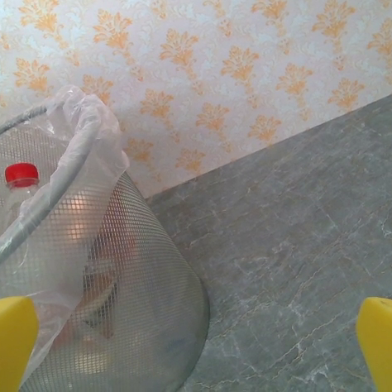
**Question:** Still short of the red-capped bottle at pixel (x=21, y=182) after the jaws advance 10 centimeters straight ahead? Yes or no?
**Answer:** Yes

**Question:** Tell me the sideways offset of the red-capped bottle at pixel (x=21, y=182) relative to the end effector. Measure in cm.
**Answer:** Looks like 19 centimeters left.

